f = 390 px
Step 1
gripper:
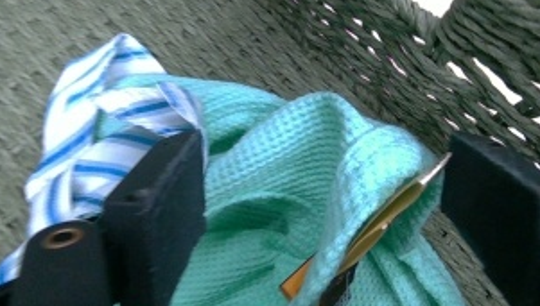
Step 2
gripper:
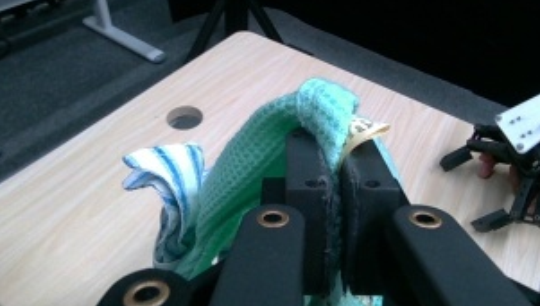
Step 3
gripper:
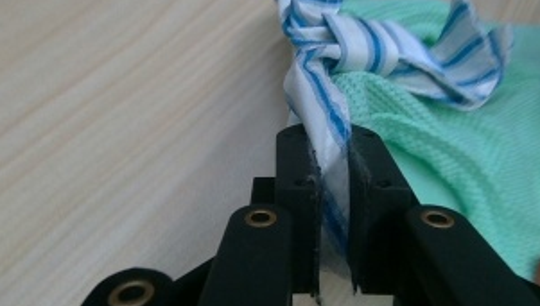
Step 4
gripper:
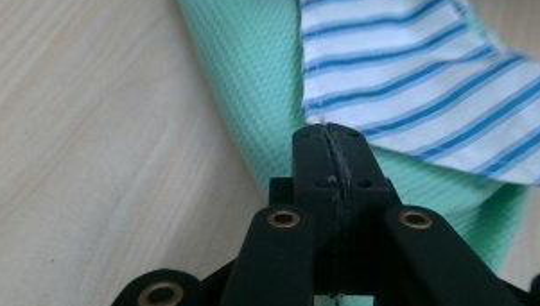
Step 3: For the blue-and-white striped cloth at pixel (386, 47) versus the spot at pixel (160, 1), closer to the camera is the blue-and-white striped cloth at pixel (386, 47).
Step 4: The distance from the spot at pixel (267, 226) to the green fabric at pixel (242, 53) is 0.07 m.
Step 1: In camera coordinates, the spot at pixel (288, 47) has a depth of 0.18 m.
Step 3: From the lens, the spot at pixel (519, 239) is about 0.14 m away.
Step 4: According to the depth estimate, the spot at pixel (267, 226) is 0.07 m from the camera.
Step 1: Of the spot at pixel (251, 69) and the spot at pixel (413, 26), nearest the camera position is the spot at pixel (413, 26).
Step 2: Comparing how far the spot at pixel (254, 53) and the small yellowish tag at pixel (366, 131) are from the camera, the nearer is the small yellowish tag at pixel (366, 131).
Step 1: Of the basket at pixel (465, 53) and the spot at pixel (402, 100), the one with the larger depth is the spot at pixel (402, 100).
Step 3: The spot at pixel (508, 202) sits 0.15 m from the camera.
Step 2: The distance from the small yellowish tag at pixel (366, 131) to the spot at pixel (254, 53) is 0.60 m.
